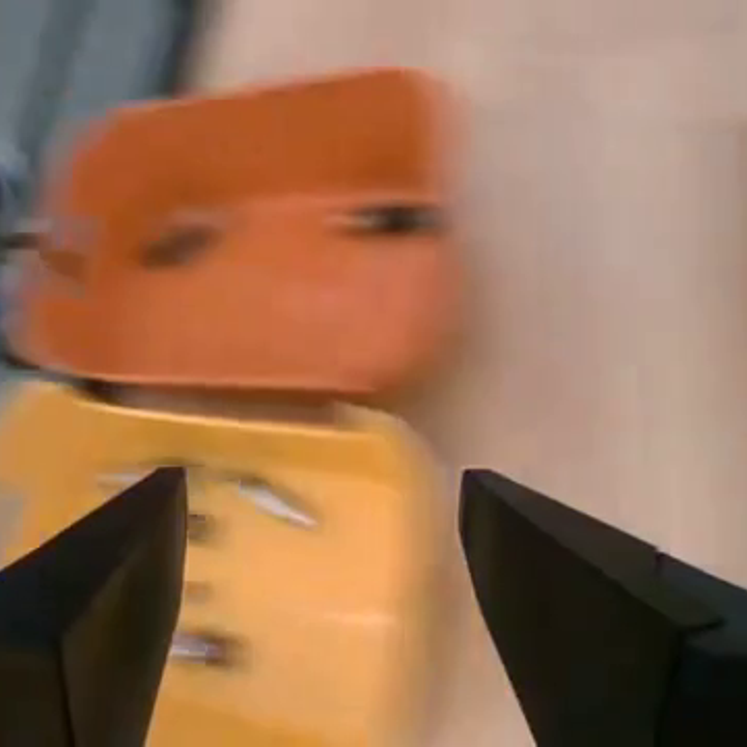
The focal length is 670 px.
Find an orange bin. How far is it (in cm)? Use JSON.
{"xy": [241, 268], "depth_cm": 37.2}
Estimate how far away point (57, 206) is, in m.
0.339
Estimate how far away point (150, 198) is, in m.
0.383
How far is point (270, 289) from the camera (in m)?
0.361
